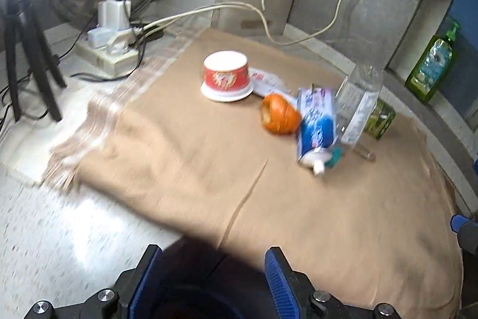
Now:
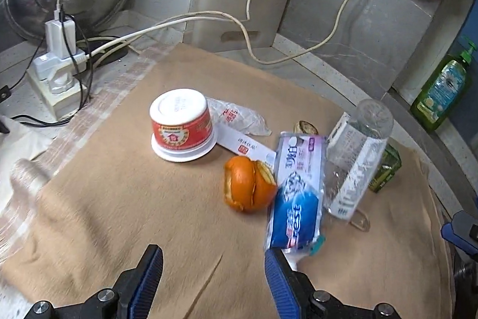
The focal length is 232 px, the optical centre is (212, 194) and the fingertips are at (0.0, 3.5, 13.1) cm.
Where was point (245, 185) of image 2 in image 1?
[280, 111]
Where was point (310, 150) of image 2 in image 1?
[322, 96]
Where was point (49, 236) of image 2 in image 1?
[127, 141]
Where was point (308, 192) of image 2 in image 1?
[324, 117]
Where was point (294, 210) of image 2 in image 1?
[317, 129]
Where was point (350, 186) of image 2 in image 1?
[355, 123]
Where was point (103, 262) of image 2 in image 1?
[178, 156]
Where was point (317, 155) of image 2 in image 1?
[328, 98]
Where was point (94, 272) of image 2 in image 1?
[171, 163]
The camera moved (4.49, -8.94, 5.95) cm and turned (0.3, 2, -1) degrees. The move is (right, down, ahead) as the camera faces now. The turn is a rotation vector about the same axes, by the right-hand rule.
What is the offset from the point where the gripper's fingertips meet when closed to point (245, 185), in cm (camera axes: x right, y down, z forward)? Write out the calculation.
Match in image 1: (280, 111)
Lens distortion: too large to triangulate
Depth by eye ≈ 19.9 cm
Right of the camera = (x - centre x) × depth / focal length = (245 - 212) × 19.9 / 232 = 2.8 cm
Down from the camera = (y - centre y) × depth / focal length = (185 - 194) × 19.9 / 232 = -0.8 cm
From the fingertips = (right, down, depth) - fingertips = (2.8, -0.8, 19.9) - (0.0, 3.5, 13.1) = (2.8, -4.3, 6.8) cm
Between the fingers? no
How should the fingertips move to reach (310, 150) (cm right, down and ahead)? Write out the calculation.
Match in image 1: (322, 96)
Lens distortion: too large to triangulate
Depth by eye ≈ 22.5 cm
Right of the camera ≈ 10.3 cm
Down from the camera ≈ -4.6 cm
From the fingertips = (right, down, depth) - fingertips = (10.3, -4.6, 22.5) - (0.0, 3.5, 13.1) = (10.3, -8.1, 9.4) cm
Between the fingers? no
